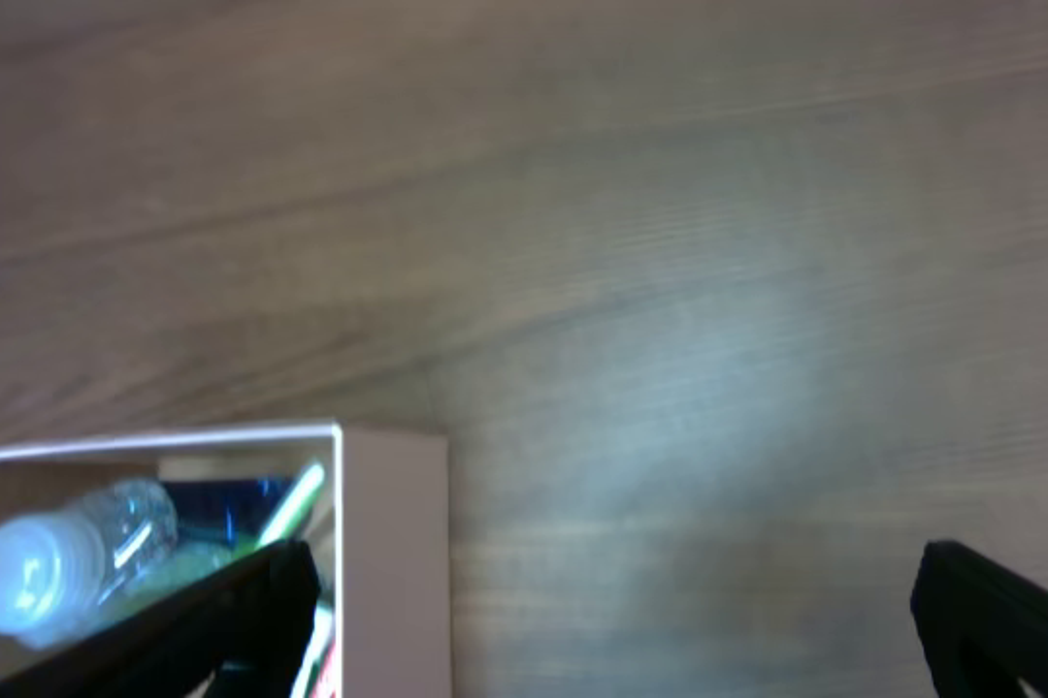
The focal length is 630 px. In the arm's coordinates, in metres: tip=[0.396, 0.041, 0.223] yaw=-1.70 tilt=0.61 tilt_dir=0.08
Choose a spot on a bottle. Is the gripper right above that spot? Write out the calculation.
Bottle: pixel (74, 551)
Going straight down, the gripper lands at: (672, 491)
Offset right in the picture: about -0.220 m
Offset up in the picture: about -0.020 m
Picture right, in the arm's axes = (cos(yaw), sin(yaw)) = (cos(-1.70), sin(-1.70)) = (-0.129, -0.992)
Picture up, in the arm's axes = (-sin(yaw), cos(yaw)) = (0.992, -0.129)
Move = offset right * picture right + offset up * picture up = -0.220 * (-0.129, -0.992) + (-0.020) * (0.992, -0.129) = (0.009, 0.221) m
Goal = tip + move = (0.396, 0.041) + (0.009, 0.221) = (0.405, 0.262) m
Distance to move = sqrt(0.009^2 + 0.221^2) = 0.221 m
Lined up (within 0.02 m)? 0.221 >= 0.02, so no
